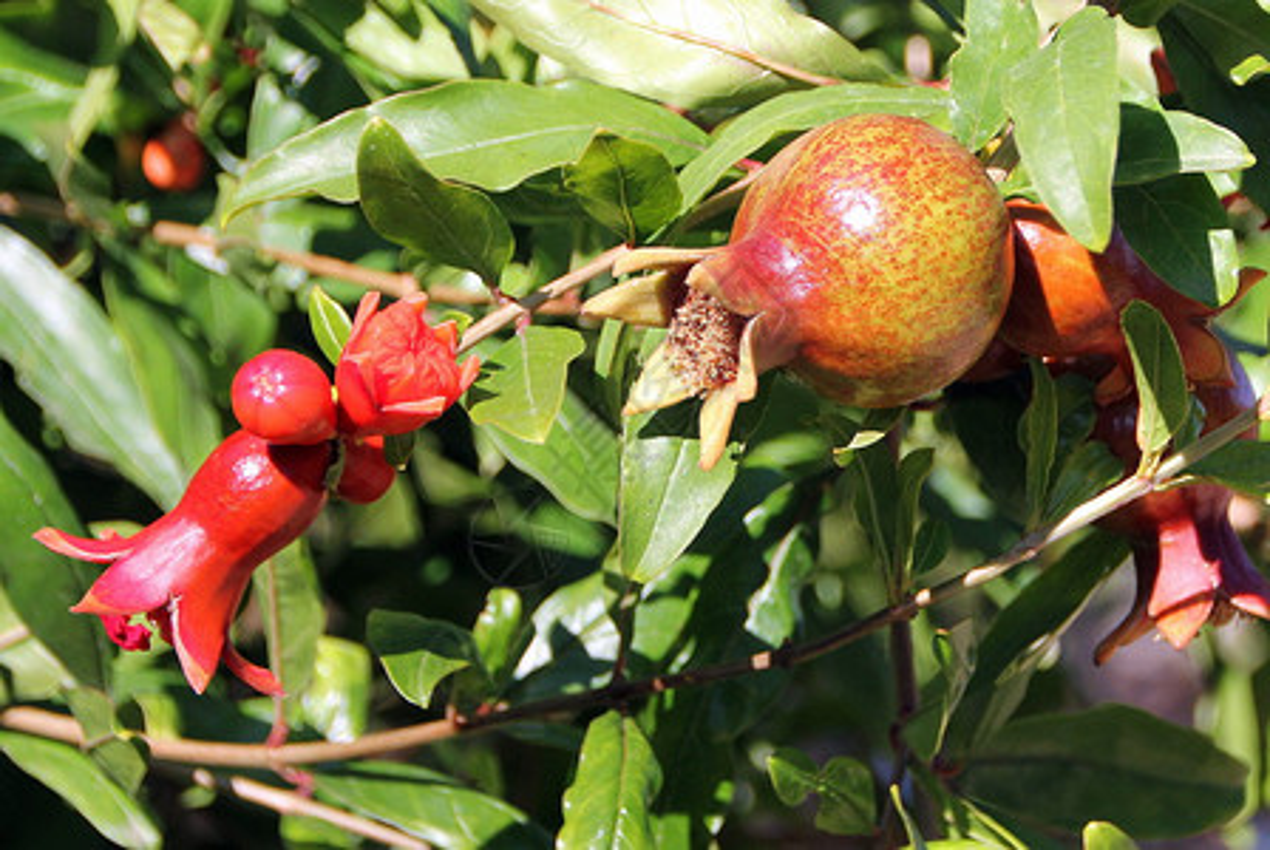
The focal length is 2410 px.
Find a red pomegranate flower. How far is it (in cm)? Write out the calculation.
Position in the image: (205, 553)
Edges: (114, 641), (327, 443)
Span in pixels = sqrt((327 - 114)^2 + (641 - 443)^2) = 291 px
Real span: about 5.0 cm
Depth = focal length * real span / span in pixels = 2410 * 5.0 / 291 = 41.4 cm
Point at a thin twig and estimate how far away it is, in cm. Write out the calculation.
Position in the image: (540, 298)
Edges: (460, 344), (627, 247)
Span in pixels = sqrt((627 - 460)^2 + (344 - 247)^2) = 193 px
Real span: about 3.4 cm
Depth = focal length * real span / span in pixels = 2410 * 3.4 / 193 = 42.5 cm
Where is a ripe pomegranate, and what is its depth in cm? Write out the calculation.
Position in the image: (829, 276)
Edges: (636, 383), (999, 202)
Span in pixels = sqrt((999 - 636)^2 + (383 - 202)^2) = 406 px
Real span: about 6.6 cm
Depth = focal length * real span / span in pixels = 2410 * 6.6 / 406 = 39.2 cm
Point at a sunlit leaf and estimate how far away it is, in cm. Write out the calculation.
Position in the image: (429, 208)
Edges: (358, 151), (506, 264)
Span in pixels = sqrt((506 - 358)^2 + (264 - 151)^2) = 186 px
Real span: about 3.3 cm
Depth = focal length * real span / span in pixels = 2410 * 3.3 / 186 = 42.8 cm
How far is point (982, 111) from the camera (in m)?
0.42
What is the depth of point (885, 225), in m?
0.39
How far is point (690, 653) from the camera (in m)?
0.52
